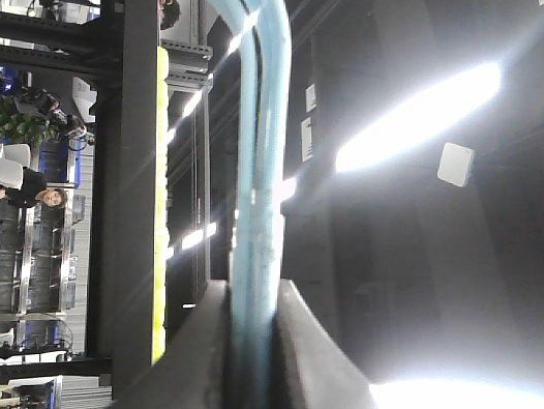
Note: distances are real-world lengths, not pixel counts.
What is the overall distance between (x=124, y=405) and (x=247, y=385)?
3.0 centimetres

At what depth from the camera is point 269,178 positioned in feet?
0.328

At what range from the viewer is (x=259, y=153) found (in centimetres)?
10.0

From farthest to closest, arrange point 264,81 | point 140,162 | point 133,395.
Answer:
point 140,162 > point 264,81 > point 133,395

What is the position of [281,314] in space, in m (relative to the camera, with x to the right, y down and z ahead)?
(0.002, 0.022, 0.103)

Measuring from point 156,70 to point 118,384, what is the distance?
2.783 ft

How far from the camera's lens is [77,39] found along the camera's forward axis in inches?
68.39

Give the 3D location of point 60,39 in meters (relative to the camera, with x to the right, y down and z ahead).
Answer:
(-0.728, -0.567, 1.723)

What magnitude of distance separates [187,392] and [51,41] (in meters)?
1.888

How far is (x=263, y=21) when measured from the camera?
95 mm

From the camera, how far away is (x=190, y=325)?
94mm

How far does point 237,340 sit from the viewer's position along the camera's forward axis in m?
0.100

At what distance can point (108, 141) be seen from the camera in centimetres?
186.1

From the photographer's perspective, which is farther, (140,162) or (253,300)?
(140,162)

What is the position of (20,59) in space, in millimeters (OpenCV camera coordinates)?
(-816, -470, 1621)

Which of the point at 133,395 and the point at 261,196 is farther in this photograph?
the point at 261,196

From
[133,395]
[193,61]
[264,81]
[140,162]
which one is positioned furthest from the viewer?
[193,61]

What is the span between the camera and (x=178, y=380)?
7.7 centimetres

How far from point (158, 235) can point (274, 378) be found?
1.312 meters

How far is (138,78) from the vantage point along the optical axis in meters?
1.422

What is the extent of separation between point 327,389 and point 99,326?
1.815m

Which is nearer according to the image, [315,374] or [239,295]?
[315,374]
